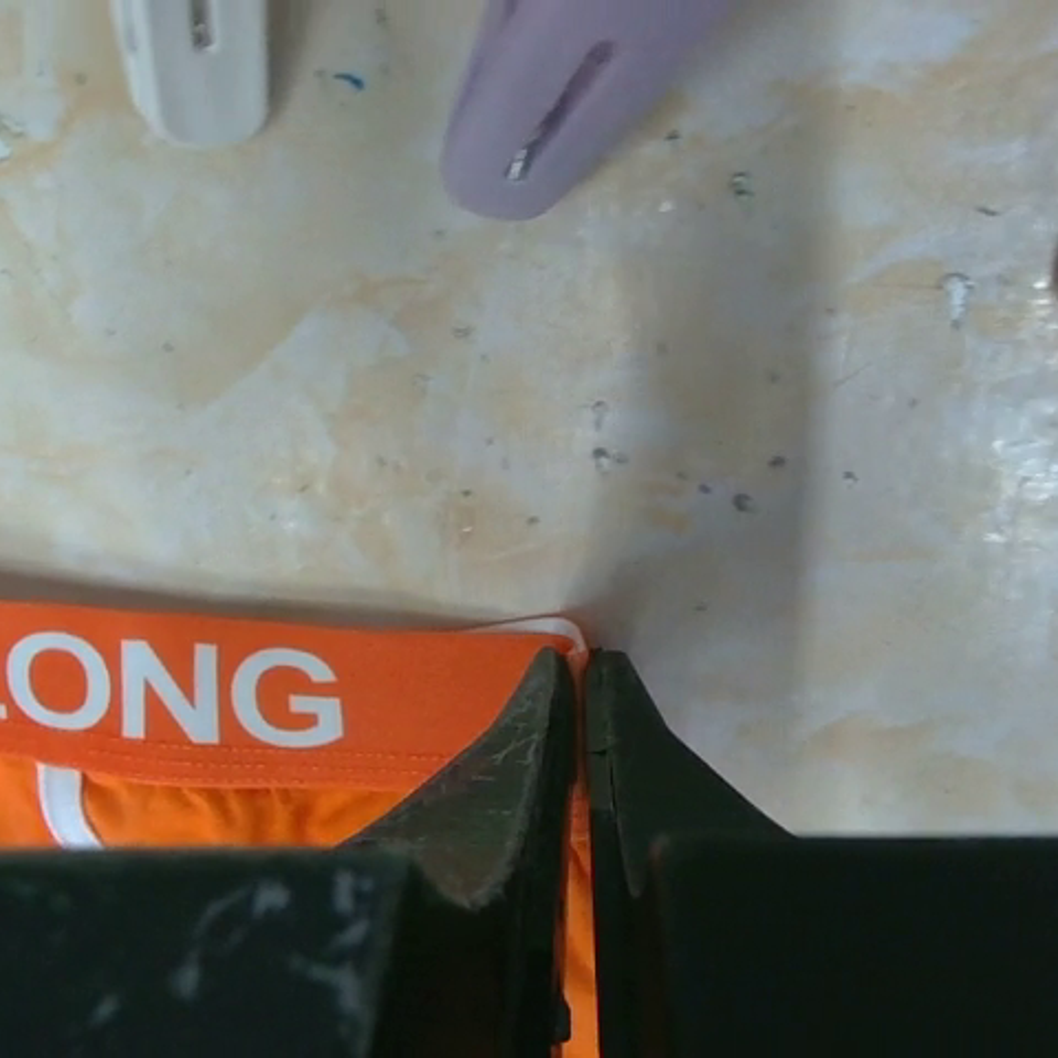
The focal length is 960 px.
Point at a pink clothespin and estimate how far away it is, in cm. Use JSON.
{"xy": [576, 60], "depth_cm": 8.9}
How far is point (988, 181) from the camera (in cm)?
11.5
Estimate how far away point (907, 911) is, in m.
0.033
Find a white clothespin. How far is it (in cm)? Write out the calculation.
Position in the image: (206, 93)
Edges: (126, 73), (267, 73)
Size in pixels = 267 − 126 = 141 px
Real size ≈ 1.7 cm
Depth = focal length × real size ÷ size in pixels = 960 × 1.7 ÷ 141 = 11.6 cm
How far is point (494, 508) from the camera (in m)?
0.146
